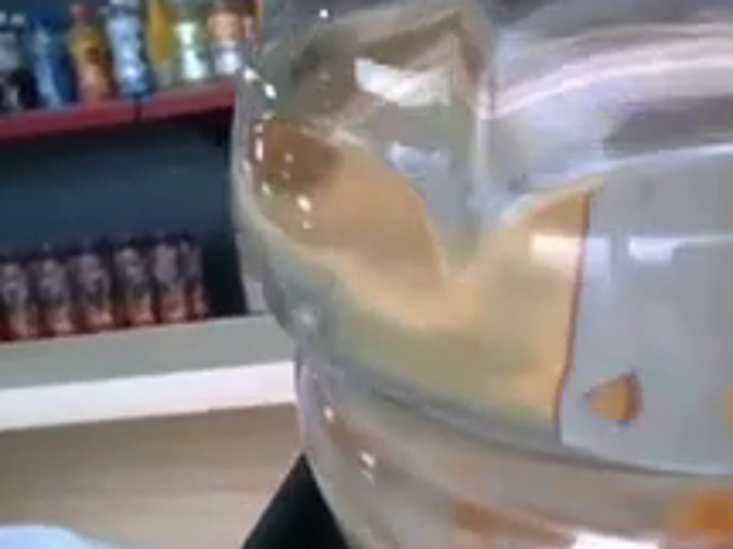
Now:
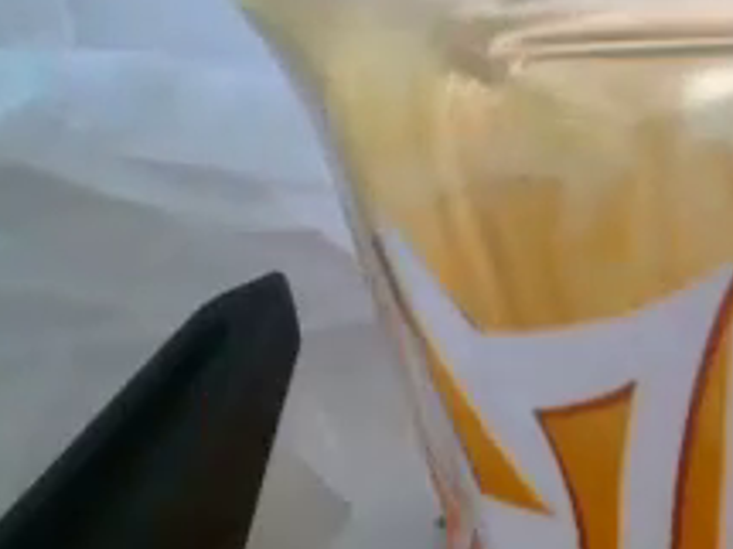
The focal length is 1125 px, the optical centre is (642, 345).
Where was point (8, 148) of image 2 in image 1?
out of view
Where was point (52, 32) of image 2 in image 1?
out of view
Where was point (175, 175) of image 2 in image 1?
out of view
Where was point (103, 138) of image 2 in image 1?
out of view
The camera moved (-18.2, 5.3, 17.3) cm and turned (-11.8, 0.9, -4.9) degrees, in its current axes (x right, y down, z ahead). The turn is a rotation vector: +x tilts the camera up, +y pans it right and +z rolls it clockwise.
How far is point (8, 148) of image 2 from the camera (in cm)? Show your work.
Match in image 1: out of view, so can't triangulate
Estimated depth ≈ 18.3 cm
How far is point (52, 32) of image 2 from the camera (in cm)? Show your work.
Match in image 1: out of view, so can't triangulate
Estimated depth ≈ 18.8 cm
